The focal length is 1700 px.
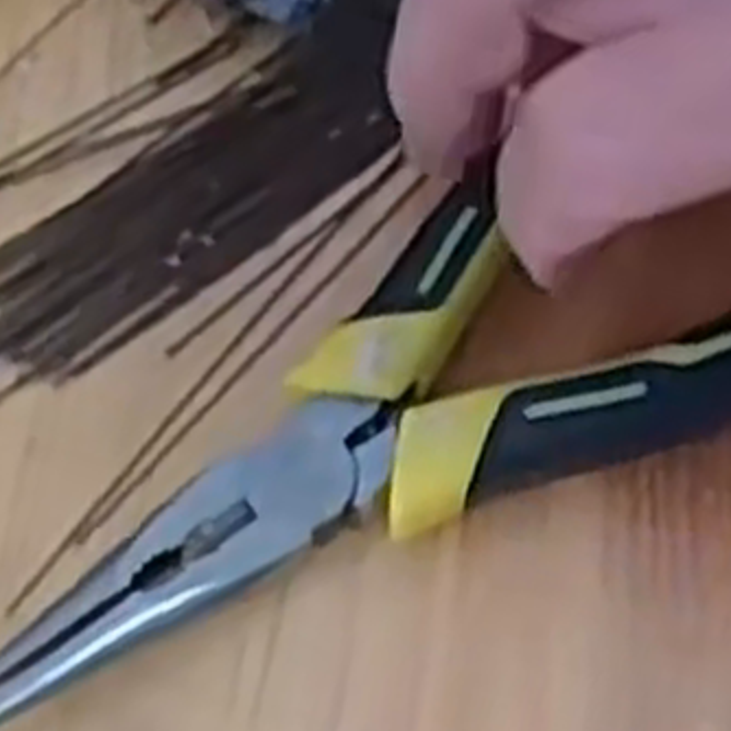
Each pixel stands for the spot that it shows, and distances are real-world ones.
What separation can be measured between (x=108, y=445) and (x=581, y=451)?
71 millimetres

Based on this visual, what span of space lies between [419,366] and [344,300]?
0.081 ft

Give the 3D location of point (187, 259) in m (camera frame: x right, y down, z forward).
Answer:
(-0.029, -0.017, 0.272)

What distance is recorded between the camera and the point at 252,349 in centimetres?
26.6

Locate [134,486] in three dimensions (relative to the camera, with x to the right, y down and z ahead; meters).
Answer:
(-0.035, 0.018, 0.255)

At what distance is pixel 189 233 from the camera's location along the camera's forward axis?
0.898 ft

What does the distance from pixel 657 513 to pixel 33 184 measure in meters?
0.113

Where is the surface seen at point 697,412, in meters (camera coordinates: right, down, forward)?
(0.048, 0.007, 0.249)

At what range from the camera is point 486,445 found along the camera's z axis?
0.797 ft

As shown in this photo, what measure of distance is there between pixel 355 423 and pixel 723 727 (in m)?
0.067

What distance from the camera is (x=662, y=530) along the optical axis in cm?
25.0

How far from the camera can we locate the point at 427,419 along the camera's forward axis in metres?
0.242

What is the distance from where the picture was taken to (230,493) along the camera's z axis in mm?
241

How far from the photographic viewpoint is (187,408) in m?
0.261

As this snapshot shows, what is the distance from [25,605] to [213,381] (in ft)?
0.149

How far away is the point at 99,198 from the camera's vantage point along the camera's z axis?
27.7 centimetres

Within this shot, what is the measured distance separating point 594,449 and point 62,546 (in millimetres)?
79

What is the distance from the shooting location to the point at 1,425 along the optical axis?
0.259 meters
